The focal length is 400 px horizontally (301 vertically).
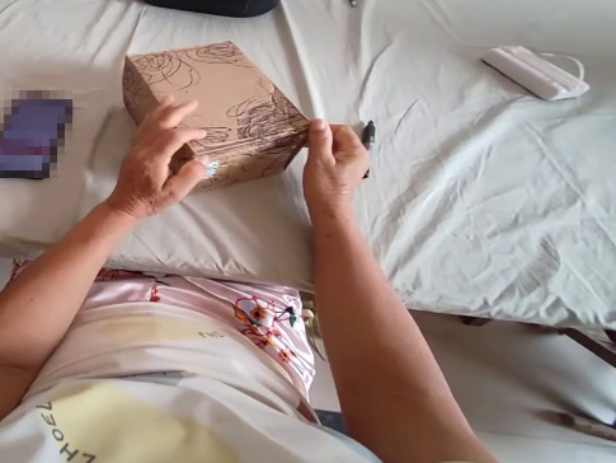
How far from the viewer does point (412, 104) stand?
662 millimetres

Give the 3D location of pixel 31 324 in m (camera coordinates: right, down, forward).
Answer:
(-0.214, 0.107, 0.299)

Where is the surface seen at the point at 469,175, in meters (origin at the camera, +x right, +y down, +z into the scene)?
(0.194, -0.100, 0.618)

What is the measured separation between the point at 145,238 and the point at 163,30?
0.51m

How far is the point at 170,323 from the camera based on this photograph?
379mm

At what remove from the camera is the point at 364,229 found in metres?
0.51

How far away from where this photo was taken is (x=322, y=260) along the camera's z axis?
0.45m

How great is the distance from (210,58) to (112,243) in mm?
286

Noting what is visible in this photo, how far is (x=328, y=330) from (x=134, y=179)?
0.25 meters

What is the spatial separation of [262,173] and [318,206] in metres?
0.11

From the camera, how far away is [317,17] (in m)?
0.72

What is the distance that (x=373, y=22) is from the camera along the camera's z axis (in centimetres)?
76.8

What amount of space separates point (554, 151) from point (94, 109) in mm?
637

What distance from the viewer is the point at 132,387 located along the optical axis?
26.0 centimetres

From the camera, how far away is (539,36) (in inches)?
35.14

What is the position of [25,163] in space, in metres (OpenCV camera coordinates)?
(-0.308, -0.091, 0.378)

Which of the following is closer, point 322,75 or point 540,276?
point 540,276

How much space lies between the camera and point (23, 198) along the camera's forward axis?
371 mm

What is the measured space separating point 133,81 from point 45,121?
167 mm
